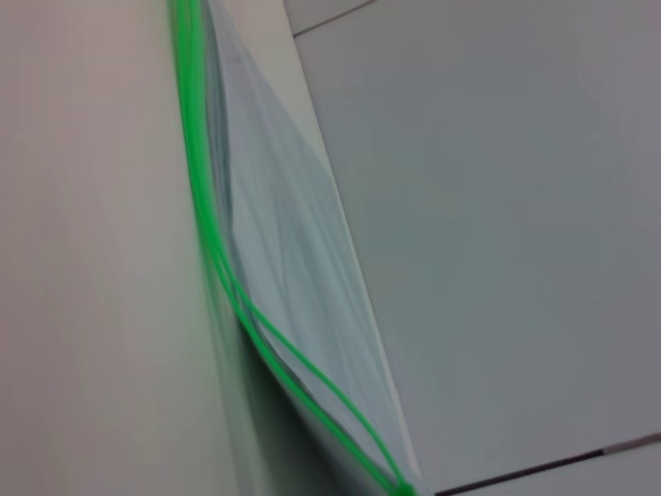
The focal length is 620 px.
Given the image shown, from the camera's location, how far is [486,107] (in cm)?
49.1

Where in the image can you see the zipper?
(223, 270)

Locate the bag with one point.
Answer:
[301,278]

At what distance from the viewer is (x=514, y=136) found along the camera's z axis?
1.578 ft
